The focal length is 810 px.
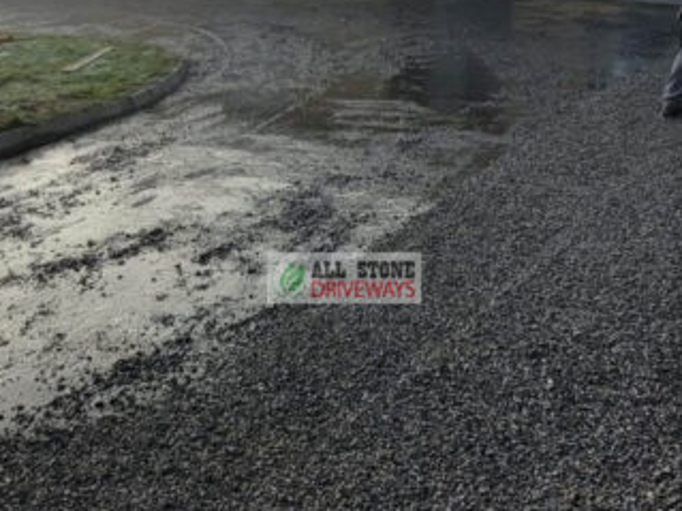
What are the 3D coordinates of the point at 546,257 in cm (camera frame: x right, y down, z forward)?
(123, 2, 488)

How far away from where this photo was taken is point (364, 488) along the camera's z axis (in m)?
3.09

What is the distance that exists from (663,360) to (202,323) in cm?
235

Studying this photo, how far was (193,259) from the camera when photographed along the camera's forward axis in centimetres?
516

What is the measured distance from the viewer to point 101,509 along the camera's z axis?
10.1 ft

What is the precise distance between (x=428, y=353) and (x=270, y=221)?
206cm

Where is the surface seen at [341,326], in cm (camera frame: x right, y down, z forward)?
(0, 38, 433)

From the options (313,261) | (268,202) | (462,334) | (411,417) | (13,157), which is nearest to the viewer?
(411,417)

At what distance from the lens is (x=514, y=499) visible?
298 centimetres

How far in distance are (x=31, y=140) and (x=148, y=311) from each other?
12.3 feet

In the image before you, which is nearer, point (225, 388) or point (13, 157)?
point (225, 388)

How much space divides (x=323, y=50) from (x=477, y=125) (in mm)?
4126

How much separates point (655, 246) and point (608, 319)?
3.32ft

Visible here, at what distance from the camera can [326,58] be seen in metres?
10.7

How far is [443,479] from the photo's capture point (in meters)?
3.11

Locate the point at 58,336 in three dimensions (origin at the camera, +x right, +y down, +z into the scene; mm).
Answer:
(-1502, 437, 4331)

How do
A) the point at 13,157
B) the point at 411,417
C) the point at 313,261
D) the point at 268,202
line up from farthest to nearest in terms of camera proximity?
the point at 13,157
the point at 268,202
the point at 313,261
the point at 411,417

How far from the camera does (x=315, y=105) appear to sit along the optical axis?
8.64 m

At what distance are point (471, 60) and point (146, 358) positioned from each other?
7.27 meters

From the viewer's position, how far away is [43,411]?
146 inches

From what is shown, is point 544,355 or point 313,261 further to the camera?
point 313,261

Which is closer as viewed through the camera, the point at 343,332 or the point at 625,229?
the point at 343,332

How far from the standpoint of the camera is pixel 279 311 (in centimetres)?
451
